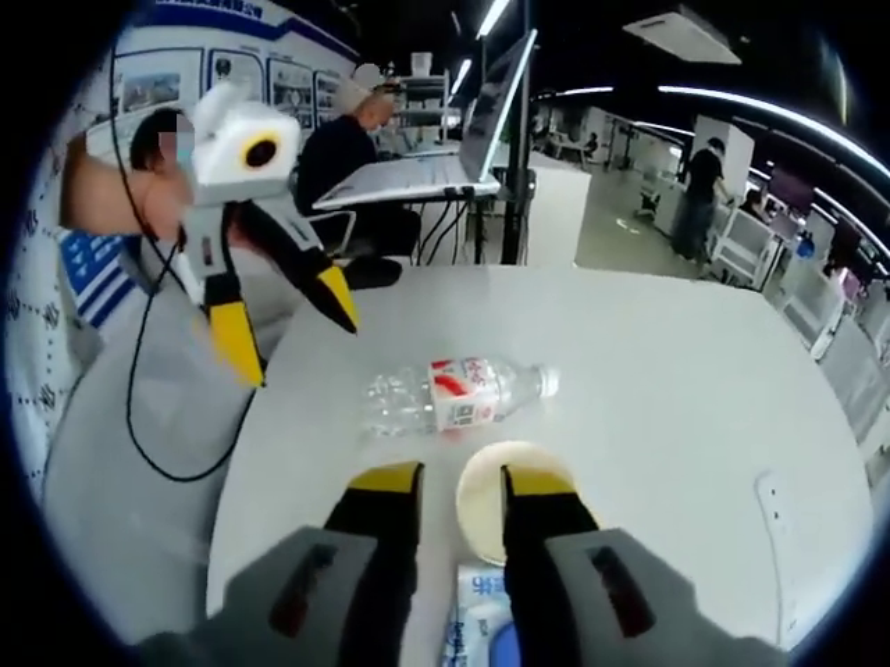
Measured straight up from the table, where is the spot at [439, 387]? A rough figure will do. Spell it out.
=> Fifty-five millimetres.
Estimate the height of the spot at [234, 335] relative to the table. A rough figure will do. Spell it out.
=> One hundred fifty-five millimetres.
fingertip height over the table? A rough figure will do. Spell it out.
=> One hundred nine millimetres.
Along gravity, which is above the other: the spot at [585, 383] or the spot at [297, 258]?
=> The spot at [297, 258].
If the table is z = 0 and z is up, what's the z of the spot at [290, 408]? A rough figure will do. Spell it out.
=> Zero millimetres.
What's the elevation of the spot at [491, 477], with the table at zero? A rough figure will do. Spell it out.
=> Eighty millimetres.
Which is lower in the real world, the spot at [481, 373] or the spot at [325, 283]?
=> The spot at [481, 373].
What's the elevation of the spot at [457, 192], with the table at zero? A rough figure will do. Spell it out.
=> One hundred forty millimetres.
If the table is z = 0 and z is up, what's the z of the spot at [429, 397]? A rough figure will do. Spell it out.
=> Forty-seven millimetres.
